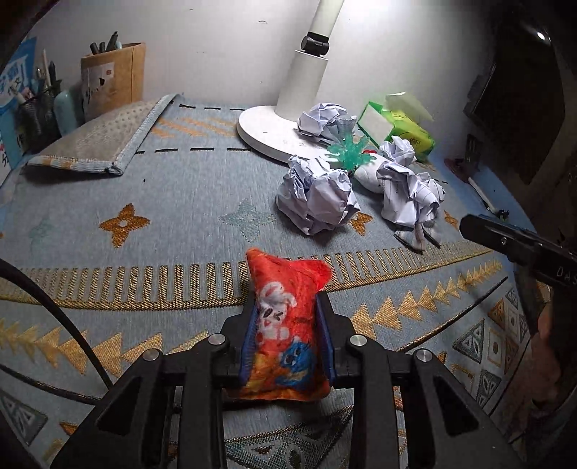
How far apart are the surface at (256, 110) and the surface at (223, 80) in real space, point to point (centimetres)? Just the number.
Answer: 8.2
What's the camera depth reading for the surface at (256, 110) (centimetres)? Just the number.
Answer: 26.8
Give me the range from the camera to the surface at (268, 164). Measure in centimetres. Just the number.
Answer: 21.8
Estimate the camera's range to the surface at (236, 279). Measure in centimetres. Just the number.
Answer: 13.5
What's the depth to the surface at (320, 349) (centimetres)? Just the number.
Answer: 9.4
